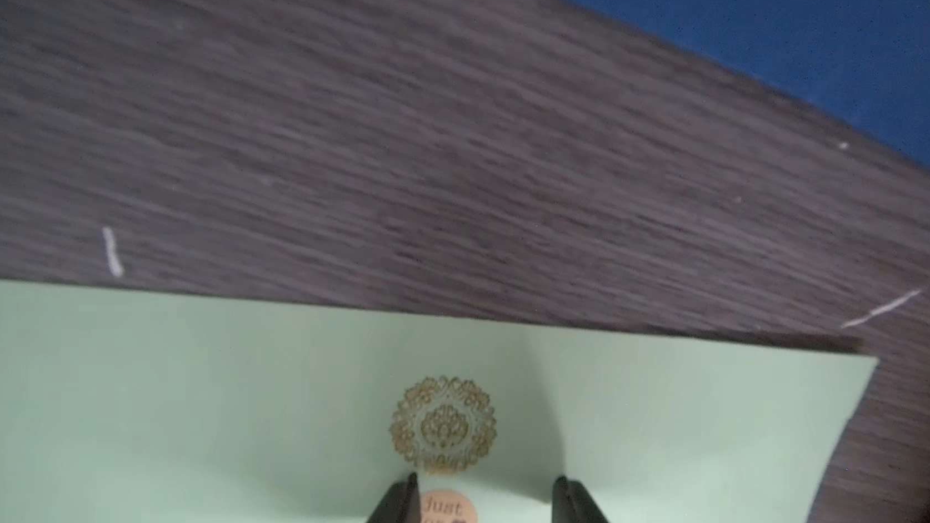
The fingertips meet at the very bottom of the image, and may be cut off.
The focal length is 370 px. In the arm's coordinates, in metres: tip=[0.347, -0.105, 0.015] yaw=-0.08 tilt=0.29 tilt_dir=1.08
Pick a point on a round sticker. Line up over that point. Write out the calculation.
Round sticker: at (448, 522)
Where the gripper would land: (475, 497)
Error right in the picture ≈ -0.007 m
Error up in the picture ≈ -0.008 m
Picture right, in the arm's axes = (cos(yaw), sin(yaw)) = (cos(-0.08), sin(-0.08)) = (0.997, -0.080)
Picture up, in the arm's axes = (-sin(yaw), cos(yaw)) = (0.080, 0.997)
Move = error right · picture right + error up · picture up = -0.007 · (0.997, -0.080) + (-0.008) · (0.080, 0.997) = (-0.008, -0.007) m
New position = tip + move = (0.347, -0.105) + (-0.008, -0.007) = (0.339, -0.112) m
Length of the move = √((-0.008)² + (-0.007)²) = 0.011 m
Lined up to begin with (within 0.02 m)? 0.011 < 0.02, so yes
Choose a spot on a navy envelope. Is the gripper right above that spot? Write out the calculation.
Navy envelope: at (802, 49)
Where the gripper would land: (475, 497)
Error right in the picture ≈ 0.071 m
Error up in the picture ≈ 0.100 m
Picture right, in the arm's axes = (cos(yaw), sin(yaw)) = (cos(-0.08), sin(-0.08)) = (0.997, -0.080)
Picture up, in the arm's axes = (-sin(yaw), cos(yaw)) = (0.080, 0.997)
Move = error right · picture right + error up · picture up = 0.071 · (0.997, -0.080) + 0.100 · (0.080, 0.997) = (0.079, 0.094) m
New position = tip + move = (0.347, -0.105) + (0.079, 0.094) = (0.426, -0.011) m
Length of the move = √(0.079² + 0.094²) = 0.123 m
Lined up (within 0.02 m)? 0.123 ≥ 0.02, so no
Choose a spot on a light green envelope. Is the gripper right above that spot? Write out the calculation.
Light green envelope: at (168, 435)
Where the gripper would land: (475, 497)
Error right in the picture ≈ -0.072 m
Error up in the picture ≈ 0.022 m
Picture right, in the arm's axes = (cos(yaw), sin(yaw)) = (cos(-0.08), sin(-0.08)) = (0.997, -0.080)
Picture up, in the arm's axes = (-sin(yaw), cos(yaw)) = (0.080, 0.997)
Move = error right · picture right + error up · picture up = -0.072 · (0.997, -0.080) + 0.022 · (0.080, 0.997) = (-0.070, 0.028) m
New position = tip + move = (0.347, -0.105) + (-0.070, 0.028) = (0.277, -0.077) m
Length of the move = √((-0.070)² + 0.028²) = 0.075 m
Lined up (within 0.02 m)? 0.075 ≥ 0.02, so no
